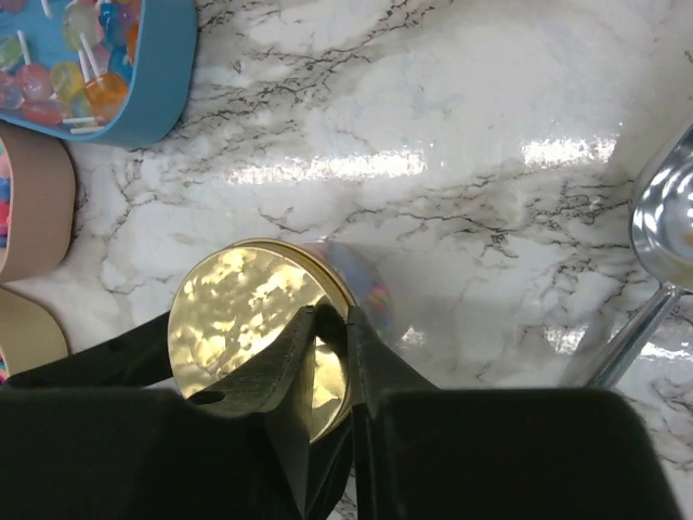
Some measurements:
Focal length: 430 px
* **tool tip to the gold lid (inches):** 1.5
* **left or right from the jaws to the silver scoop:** right
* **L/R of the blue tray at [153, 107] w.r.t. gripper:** left
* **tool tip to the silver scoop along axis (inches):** 0.9
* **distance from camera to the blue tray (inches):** 8.2
